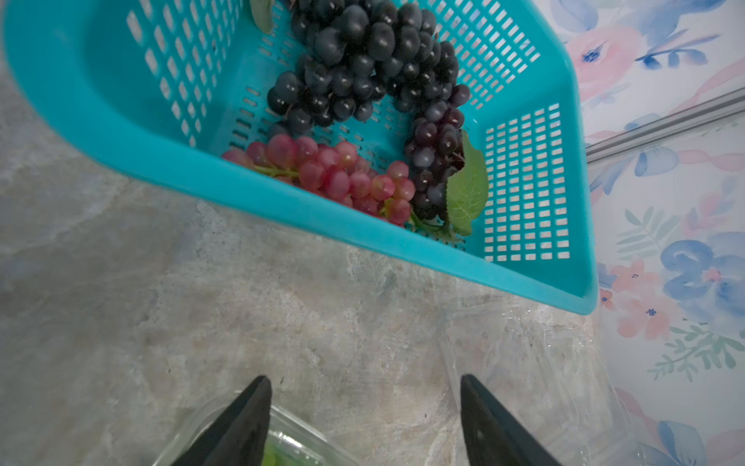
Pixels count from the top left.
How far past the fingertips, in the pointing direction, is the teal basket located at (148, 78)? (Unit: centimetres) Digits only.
5.5
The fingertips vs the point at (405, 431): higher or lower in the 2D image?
higher
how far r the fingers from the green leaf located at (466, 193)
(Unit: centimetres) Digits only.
16.6
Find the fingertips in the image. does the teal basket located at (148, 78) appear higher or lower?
higher
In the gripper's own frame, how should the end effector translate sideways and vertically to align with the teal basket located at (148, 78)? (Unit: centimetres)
left 8.5, then up 9.4
